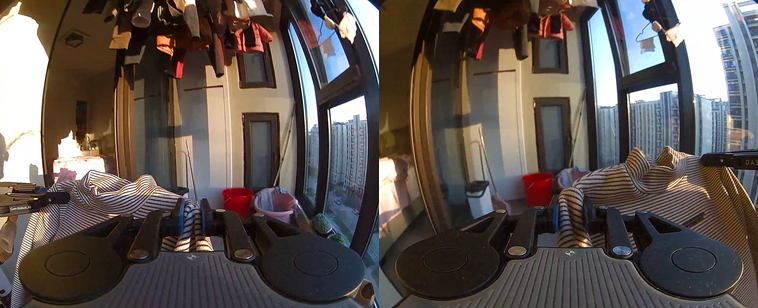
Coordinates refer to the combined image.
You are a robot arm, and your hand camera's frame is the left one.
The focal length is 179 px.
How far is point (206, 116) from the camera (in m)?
2.015
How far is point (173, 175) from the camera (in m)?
2.182
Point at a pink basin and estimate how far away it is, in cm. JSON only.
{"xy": [275, 206], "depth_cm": 164.7}
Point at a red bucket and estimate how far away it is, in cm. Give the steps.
Pixel: (237, 201)
Edge pixels: (222, 198), (250, 204)
Span in pixels = sqrt((250 - 222)**2 + (204 - 198)**2) = 29 px
Actual span ~ 29.0 cm
Distance = focal length * actual span / span in pixels = 179 * 29.0 / 29 = 179.0 cm
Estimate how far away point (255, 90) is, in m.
1.816
